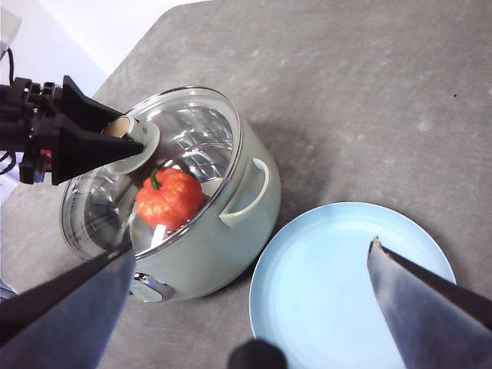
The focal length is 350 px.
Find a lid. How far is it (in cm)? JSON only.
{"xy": [197, 121], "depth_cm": 45.0}
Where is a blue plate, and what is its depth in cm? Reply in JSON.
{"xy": [315, 307], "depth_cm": 8.3}
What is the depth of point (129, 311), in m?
0.457
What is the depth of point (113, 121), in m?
0.374
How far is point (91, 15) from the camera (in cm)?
113.2
